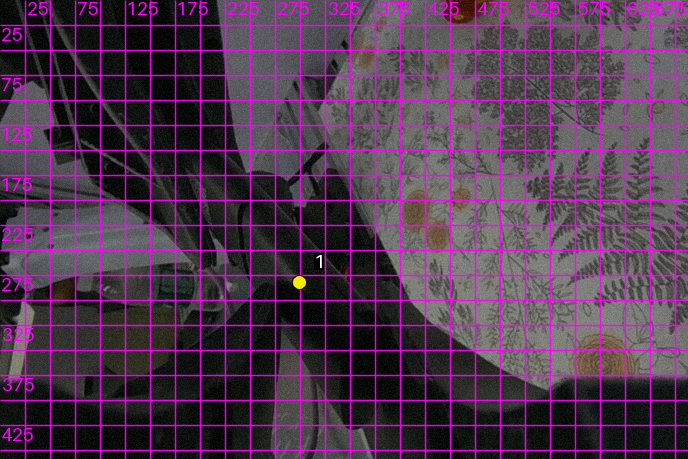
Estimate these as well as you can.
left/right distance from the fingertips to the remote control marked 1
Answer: 0.008 metres left.
